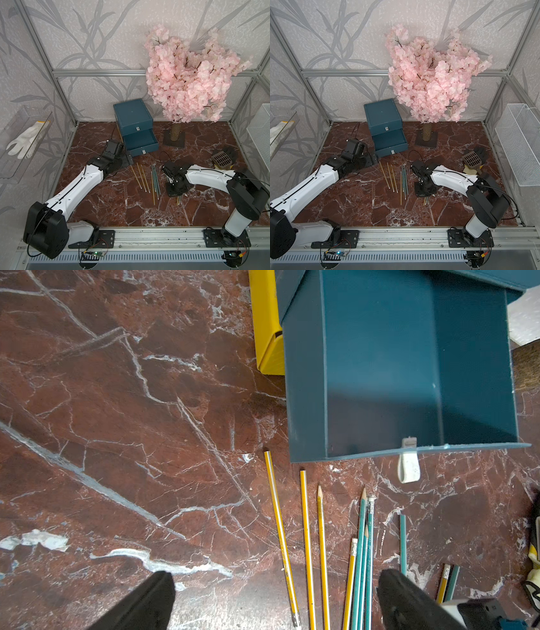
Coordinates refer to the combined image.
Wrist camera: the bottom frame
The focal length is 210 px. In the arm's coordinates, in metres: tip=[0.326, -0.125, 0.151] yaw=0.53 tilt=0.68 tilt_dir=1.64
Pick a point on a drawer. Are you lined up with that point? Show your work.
Drawer: at (384, 369)
Spot straight below the gripper: (230, 527)
Error right in the image ≈ 0.133 m
Error up in the image ≈ 0.147 m
Image right, in the arm's axes = (cos(yaw), sin(yaw)) = (cos(0.53), sin(0.53)) = (0.863, 0.506)
Image up, in the arm's axes = (-sin(yaw), cos(yaw)) = (-0.506, 0.863)
Move = error right · image right + error up · image up = 0.133 · (0.863, 0.506) + 0.147 · (-0.506, 0.863) = (0.040, 0.194) m
Target = tip + move = (0.326, -0.125) + (0.040, 0.194) = (0.366, 0.069) m
Length of the move = √(0.040² + 0.194²) = 0.198 m
Lined up (within 0.02 m)? 0.198 ≥ 0.02, so no
